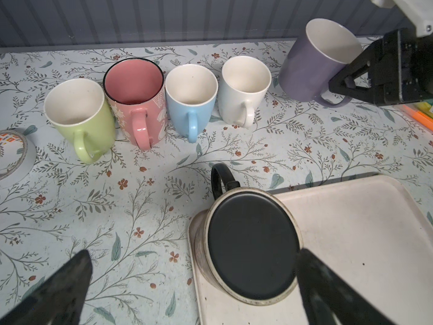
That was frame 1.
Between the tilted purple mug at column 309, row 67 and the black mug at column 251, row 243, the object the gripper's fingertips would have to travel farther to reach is the tilted purple mug.
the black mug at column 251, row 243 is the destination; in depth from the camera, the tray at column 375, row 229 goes closer
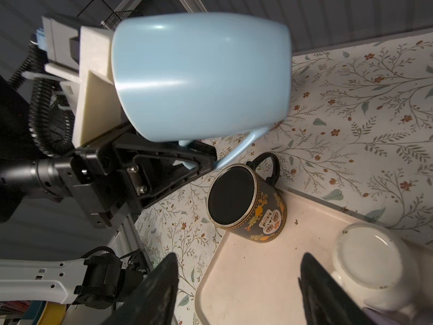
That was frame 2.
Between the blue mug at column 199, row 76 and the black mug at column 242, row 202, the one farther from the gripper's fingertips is the black mug.
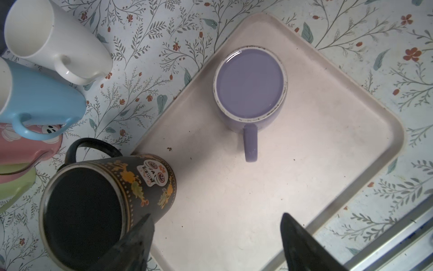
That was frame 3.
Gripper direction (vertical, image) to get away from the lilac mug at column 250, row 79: down.
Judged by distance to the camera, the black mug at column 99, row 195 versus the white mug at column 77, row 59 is closer.
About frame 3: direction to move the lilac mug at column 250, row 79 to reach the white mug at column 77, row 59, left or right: left
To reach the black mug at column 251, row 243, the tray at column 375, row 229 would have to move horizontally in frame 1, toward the left.
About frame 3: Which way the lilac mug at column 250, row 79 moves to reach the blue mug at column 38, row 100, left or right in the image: left.
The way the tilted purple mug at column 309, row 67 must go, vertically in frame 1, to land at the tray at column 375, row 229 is down.
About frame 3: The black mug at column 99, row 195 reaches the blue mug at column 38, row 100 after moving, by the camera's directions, 14 cm left, 10 cm up and 7 cm forward.
